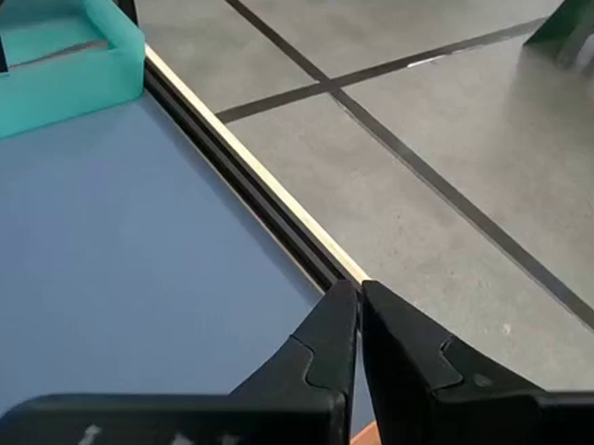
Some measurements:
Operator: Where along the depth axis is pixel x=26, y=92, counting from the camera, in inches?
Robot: 16.3 inches
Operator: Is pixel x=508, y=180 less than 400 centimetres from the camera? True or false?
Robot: true
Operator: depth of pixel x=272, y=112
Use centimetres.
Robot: 187.8 centimetres
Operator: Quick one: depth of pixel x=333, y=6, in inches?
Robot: 99.8 inches
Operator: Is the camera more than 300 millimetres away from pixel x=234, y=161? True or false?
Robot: true
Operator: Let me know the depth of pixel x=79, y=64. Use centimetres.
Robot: 42.4 centimetres
